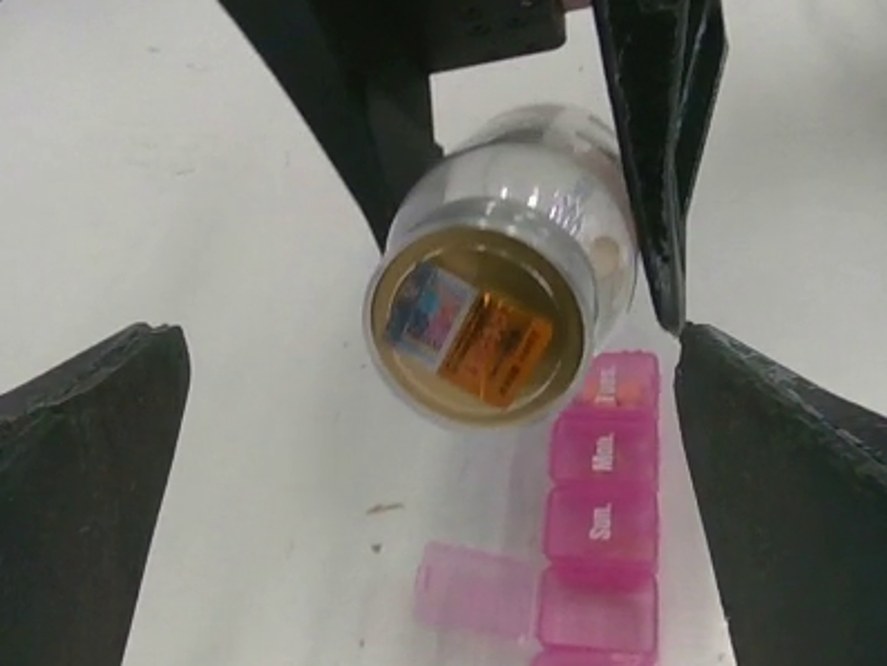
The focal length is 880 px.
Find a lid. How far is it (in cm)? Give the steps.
Position in the image: (472, 316)
Opposite edges: (367, 325), (584, 325)
Size in the image = 584 - 367 = 217 px
Real size: about 3.7 cm
Depth = focal length * real size / size in the image = 880 * 3.7 / 217 = 15.0 cm
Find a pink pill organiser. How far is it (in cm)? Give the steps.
Position in the image: (582, 600)
Opposite edges: (423, 557), (658, 560)
Size in the image = sqrt((658 - 423)^2 + (560 - 557)^2) = 235 px
Real size: about 8.1 cm
Depth = focal length * real size / size in the image = 880 * 8.1 / 235 = 30.3 cm
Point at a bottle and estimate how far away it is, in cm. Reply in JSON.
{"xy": [506, 276], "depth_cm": 14.4}
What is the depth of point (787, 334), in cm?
35.2
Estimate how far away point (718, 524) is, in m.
0.126
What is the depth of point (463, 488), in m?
0.347
